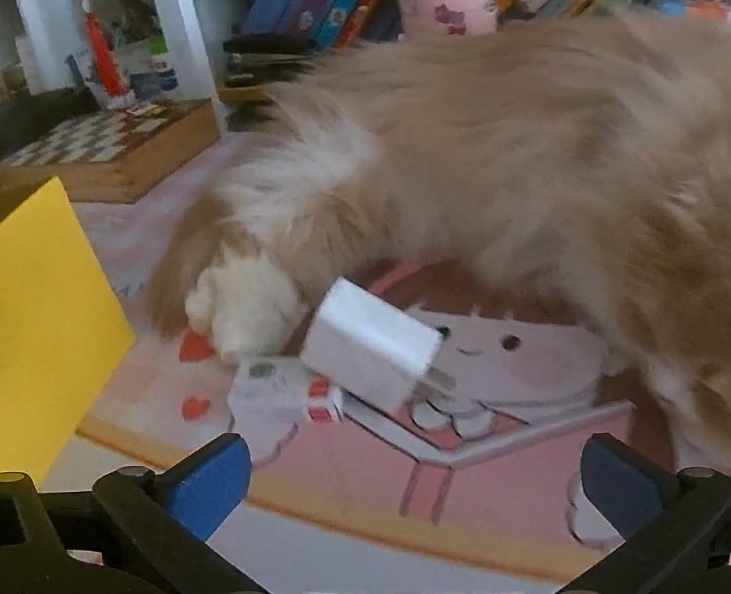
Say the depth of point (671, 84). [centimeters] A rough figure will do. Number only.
23

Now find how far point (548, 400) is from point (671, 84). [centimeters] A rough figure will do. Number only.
16

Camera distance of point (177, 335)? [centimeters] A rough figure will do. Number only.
33

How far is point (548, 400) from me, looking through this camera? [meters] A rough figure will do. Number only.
0.24

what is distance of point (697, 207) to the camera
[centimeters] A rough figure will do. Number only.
18

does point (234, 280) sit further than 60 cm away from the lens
no

